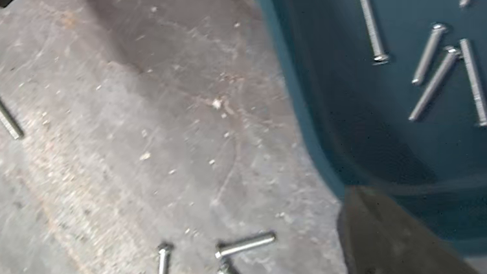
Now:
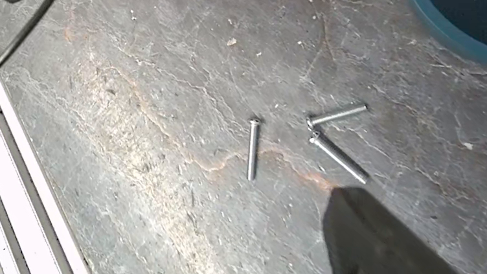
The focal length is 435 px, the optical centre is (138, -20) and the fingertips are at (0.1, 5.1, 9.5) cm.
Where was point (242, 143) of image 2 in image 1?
[152, 272]
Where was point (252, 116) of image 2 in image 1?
[162, 242]
